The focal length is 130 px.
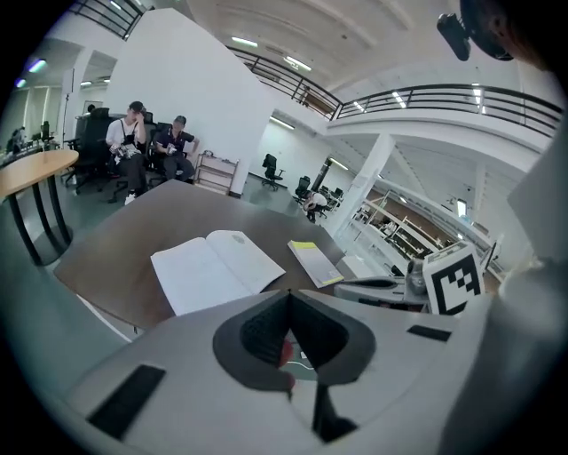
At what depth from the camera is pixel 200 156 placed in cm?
199.4

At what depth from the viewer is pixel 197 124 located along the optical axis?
1.808 metres

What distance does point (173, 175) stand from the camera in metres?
1.532

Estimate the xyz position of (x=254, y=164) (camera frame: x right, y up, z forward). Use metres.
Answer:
(-1.236, 2.349, 4.867)

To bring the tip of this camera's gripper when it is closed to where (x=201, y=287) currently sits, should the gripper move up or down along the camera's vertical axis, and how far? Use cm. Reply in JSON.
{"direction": "down", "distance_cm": 10.7}

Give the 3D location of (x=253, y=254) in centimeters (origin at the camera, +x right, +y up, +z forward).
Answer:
(-12.2, -10.9, 48.6)

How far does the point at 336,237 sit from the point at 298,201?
2.810 m

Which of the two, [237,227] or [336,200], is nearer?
[237,227]

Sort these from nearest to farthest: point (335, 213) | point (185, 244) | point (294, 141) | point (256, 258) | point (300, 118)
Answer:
point (185, 244)
point (256, 258)
point (335, 213)
point (300, 118)
point (294, 141)

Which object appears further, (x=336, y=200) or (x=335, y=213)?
(x=336, y=200)

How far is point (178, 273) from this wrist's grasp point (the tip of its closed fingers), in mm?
356

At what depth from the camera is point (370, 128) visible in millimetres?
2127

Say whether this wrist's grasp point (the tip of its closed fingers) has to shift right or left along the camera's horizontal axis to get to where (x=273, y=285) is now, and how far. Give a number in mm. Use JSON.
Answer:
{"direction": "left", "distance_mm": 49}

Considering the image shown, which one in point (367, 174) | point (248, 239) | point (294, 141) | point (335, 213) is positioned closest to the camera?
point (248, 239)

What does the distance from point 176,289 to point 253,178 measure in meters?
5.147

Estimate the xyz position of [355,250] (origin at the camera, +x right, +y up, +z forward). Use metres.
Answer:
(1.582, -0.565, 2.848)

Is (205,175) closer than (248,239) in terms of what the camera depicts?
No

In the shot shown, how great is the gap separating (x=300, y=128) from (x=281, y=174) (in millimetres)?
1969

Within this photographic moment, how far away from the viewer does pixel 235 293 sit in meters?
0.327

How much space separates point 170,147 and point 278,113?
12.280ft

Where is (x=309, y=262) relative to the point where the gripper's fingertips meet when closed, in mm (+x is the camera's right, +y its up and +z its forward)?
(98, -118, 491)

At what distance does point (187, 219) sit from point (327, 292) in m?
0.648

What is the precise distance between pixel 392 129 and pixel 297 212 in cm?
293.0

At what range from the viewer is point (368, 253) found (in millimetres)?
2860

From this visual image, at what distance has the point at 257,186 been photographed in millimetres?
4289

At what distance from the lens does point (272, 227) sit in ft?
2.516

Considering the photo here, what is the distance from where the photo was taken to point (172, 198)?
21.45 inches
